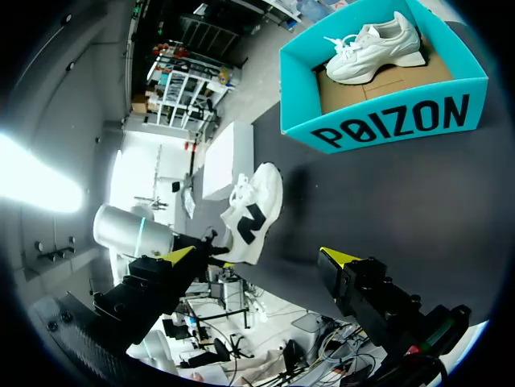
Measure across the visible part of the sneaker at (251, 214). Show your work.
Actual size ≈ 12.1 cm
Endpoints: (229, 204), (271, 224)
Size in pixels = √((271 - 229)² + (224 - 204)²) = 47 px
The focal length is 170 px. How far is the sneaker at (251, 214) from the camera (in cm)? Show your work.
Distance = focal length × actual size / size in pixels = 170 × 12.1 / 47 = 43.8 cm
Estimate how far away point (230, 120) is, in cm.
303.3
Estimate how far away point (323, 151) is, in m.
0.380
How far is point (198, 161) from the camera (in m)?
4.388
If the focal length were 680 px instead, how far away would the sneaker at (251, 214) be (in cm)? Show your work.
Distance = focal length × actual size / size in pixels = 680 × 12.1 / 47 = 175.1 cm
